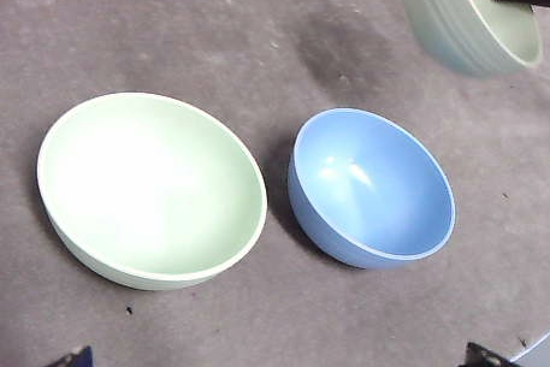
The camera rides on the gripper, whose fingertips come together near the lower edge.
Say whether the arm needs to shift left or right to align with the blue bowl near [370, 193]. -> right
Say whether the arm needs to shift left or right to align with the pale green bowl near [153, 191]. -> left
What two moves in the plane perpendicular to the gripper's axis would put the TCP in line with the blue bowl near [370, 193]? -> right: 8 cm / down: 4 cm
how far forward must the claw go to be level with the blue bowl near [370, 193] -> about 33 cm
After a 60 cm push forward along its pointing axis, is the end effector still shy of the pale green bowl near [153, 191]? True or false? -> false
